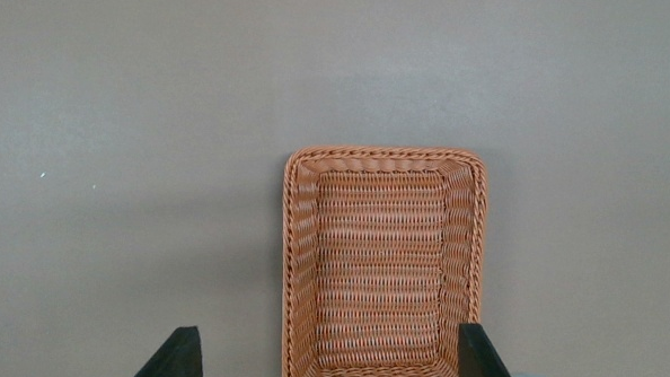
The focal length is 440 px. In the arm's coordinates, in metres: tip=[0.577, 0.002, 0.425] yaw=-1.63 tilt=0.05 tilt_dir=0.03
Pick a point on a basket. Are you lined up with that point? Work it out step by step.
Basket: at (385, 221)
Spot straight below the gripper: (349, 197)
Offset right in the image ≈ 0.046 m
Offset up in the image ≈ -0.033 m
Image right, in the arm's axes = (cos(yaw), sin(yaw)) = (cos(-1.63), sin(-1.63)) = (-0.059, -0.998)
Image up, in the arm's axes = (-sin(yaw), cos(yaw)) = (0.998, -0.059)
Move = offset right × image right + offset up × image up = 0.046 × (-0.059, -0.998) + (-0.033) × (0.998, -0.059) = (-0.036, -0.044) m
Target = tip + move = (0.577, 0.002) + (-0.036, -0.044) = (0.541, -0.042) m
Distance to move = √((-0.036)² + (-0.044)²) = 0.057 m
Lined up (within 0.02 m)? 0.057 ≥ 0.02, so no
